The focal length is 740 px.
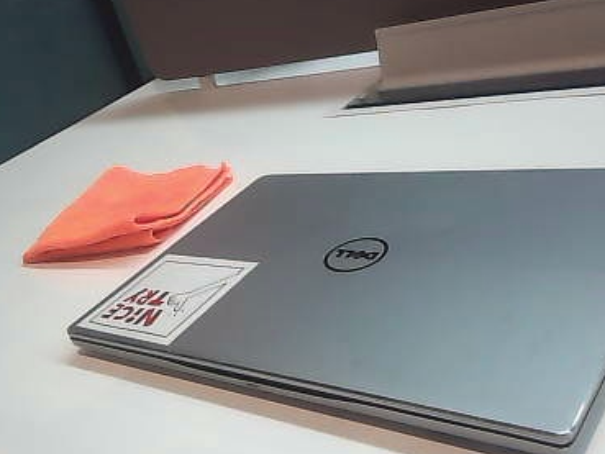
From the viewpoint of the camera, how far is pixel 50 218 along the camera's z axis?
29.32 inches

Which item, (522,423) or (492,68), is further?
(492,68)

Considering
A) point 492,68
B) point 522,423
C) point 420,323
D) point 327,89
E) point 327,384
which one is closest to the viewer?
point 522,423

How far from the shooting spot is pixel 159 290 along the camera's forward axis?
0.490 metres

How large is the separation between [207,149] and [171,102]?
0.271 metres

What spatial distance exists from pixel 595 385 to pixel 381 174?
278 millimetres

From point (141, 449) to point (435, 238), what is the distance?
0.692 ft

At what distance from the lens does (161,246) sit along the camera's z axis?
60.2 cm

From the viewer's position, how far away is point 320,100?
0.858 m

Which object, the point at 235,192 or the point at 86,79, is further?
the point at 86,79

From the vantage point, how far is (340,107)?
0.821 metres

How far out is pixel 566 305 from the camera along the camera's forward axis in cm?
36.2

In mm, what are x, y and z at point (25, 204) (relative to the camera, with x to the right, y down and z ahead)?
(-308, -26, 815)

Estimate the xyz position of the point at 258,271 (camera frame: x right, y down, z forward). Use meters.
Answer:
(-0.028, 0.028, 0.477)

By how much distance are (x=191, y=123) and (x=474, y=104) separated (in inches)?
14.38

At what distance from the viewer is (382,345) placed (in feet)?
1.217

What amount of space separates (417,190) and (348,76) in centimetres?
43.8

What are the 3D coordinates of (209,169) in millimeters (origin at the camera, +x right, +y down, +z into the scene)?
(-90, -55, 716)

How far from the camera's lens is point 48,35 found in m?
3.109

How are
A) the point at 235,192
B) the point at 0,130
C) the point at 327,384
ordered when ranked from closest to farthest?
1. the point at 327,384
2. the point at 235,192
3. the point at 0,130

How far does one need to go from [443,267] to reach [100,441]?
0.691 feet

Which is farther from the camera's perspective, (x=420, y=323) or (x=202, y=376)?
(x=202, y=376)

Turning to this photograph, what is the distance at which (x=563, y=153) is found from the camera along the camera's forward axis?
0.558 meters
